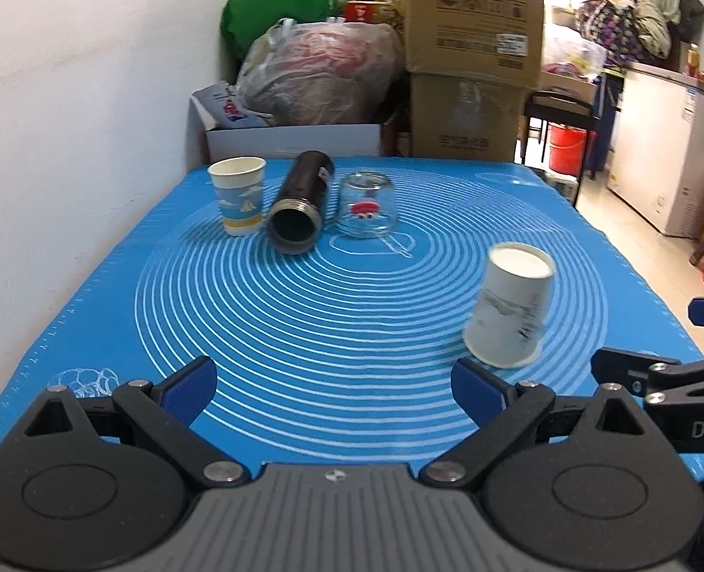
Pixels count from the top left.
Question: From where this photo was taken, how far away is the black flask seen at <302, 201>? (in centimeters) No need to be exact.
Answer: 40 cm

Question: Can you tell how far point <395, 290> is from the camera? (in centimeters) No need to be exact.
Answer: 37 cm

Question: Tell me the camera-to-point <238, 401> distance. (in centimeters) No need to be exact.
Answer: 26 cm

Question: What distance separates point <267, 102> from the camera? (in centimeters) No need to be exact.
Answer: 73 cm

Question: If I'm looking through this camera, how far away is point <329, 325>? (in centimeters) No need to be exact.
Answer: 33 cm

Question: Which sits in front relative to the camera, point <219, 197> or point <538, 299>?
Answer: point <538, 299>

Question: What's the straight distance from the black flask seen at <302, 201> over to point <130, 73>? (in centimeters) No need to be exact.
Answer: 38 cm

